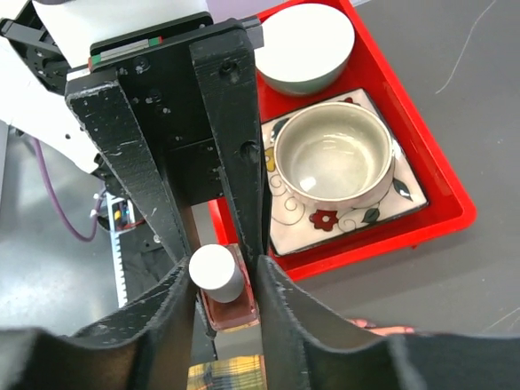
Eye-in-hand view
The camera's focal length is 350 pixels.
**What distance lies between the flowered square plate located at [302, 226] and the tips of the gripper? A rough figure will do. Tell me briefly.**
Measured from the fingertips, the flowered square plate located at [302, 226] is 33 cm away.

